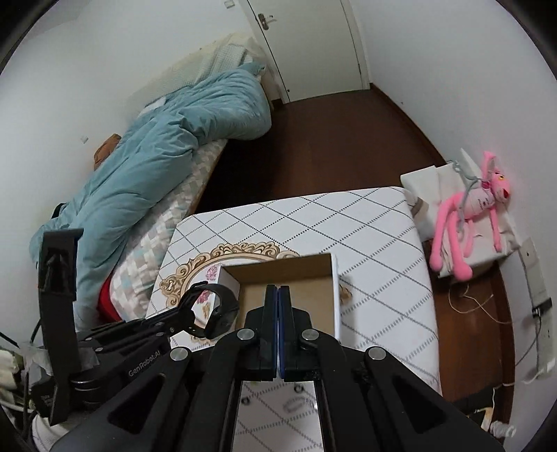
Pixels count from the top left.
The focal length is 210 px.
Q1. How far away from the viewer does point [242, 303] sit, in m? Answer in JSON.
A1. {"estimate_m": 0.36}

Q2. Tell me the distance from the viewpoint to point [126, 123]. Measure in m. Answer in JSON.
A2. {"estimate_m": 1.89}

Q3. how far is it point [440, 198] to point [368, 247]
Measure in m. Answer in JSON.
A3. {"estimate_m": 0.52}

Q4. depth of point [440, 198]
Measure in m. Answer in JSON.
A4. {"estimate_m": 0.60}

